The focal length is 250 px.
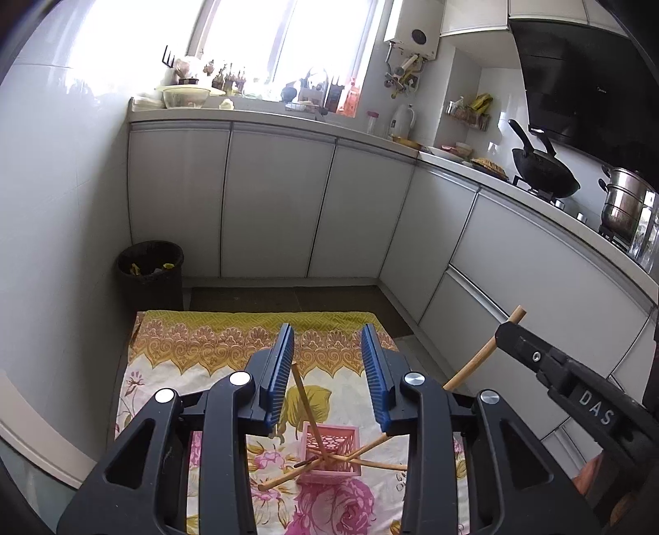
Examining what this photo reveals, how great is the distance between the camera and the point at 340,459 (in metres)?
0.26

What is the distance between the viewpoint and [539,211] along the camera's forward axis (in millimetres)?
524

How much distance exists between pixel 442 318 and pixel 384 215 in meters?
0.53

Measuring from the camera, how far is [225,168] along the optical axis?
2.629ft

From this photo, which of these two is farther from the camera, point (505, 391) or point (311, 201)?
point (311, 201)

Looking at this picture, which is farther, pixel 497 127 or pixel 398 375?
pixel 497 127

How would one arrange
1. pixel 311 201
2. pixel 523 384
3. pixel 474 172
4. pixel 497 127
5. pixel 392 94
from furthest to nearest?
pixel 392 94, pixel 497 127, pixel 311 201, pixel 474 172, pixel 523 384

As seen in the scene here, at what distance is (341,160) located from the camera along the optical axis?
36.79 inches

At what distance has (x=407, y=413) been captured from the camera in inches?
2.69

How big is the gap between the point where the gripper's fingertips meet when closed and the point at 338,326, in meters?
0.49

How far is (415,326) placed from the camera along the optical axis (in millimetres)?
1109

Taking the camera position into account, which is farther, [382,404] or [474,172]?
[474,172]

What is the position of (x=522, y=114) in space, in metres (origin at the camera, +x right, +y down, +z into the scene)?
(1.061, -0.857, 0.896)

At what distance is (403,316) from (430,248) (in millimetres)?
377

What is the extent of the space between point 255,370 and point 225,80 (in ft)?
4.96

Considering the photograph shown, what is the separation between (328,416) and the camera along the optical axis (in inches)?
15.78

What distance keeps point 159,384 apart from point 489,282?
3.051ft

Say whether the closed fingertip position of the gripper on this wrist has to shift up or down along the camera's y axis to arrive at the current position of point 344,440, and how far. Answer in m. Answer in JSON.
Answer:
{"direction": "down", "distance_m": 0.200}

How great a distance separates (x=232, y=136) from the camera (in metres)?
0.75

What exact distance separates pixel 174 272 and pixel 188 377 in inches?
16.91

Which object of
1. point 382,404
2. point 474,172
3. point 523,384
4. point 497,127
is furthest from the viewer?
point 497,127

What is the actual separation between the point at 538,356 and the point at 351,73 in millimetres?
1713

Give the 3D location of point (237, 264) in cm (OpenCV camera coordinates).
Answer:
(-38.9, -2.0, 102.9)

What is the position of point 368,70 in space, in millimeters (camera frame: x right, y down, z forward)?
(234, -1213, 1182)

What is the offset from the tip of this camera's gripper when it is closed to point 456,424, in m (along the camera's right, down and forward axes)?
(0.041, 0.015, -0.067)

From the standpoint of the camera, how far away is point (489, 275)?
72.3 cm

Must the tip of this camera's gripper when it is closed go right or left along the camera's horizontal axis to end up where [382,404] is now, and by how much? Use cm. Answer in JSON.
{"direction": "right", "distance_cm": 1.7}
